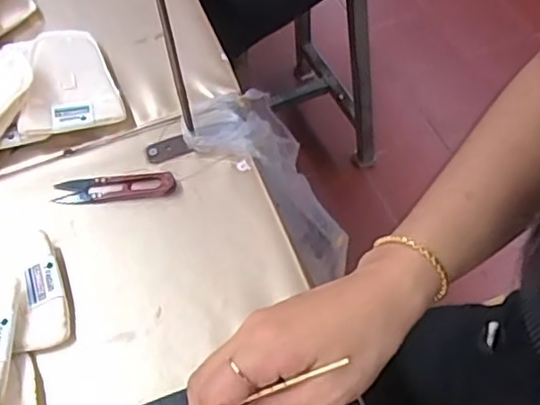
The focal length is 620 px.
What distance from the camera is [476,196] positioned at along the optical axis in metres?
0.38

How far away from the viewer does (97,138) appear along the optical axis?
0.54m

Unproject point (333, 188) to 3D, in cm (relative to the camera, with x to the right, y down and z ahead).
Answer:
(14.1, -3.3, 139.5)

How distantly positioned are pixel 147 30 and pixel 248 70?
2.752 feet

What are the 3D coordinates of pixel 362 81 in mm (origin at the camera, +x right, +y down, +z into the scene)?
(181, -238, 1223)

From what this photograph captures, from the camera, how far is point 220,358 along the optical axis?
33.8 cm

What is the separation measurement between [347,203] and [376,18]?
57.6 centimetres

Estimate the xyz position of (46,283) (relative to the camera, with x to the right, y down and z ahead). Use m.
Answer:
(-0.161, 0.059, 0.446)

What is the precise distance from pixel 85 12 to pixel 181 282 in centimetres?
31.8

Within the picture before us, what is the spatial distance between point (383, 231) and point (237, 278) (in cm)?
93.4

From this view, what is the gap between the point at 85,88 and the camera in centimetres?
54.2

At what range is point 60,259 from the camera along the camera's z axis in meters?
0.47

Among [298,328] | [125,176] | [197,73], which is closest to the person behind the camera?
[298,328]

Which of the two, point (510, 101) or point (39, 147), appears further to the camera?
point (39, 147)

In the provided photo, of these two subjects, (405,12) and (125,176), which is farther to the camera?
(405,12)

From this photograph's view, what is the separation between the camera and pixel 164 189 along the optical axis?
1.633 feet

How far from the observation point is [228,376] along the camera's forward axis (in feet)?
1.05

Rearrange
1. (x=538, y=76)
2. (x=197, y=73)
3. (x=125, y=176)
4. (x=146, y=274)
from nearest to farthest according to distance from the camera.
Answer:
(x=538, y=76)
(x=146, y=274)
(x=125, y=176)
(x=197, y=73)

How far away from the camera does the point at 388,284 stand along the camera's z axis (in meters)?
0.35

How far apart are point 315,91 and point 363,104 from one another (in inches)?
6.32

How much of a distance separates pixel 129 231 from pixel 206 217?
0.06m

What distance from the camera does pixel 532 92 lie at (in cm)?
40.4

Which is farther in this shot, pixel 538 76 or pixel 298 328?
pixel 538 76
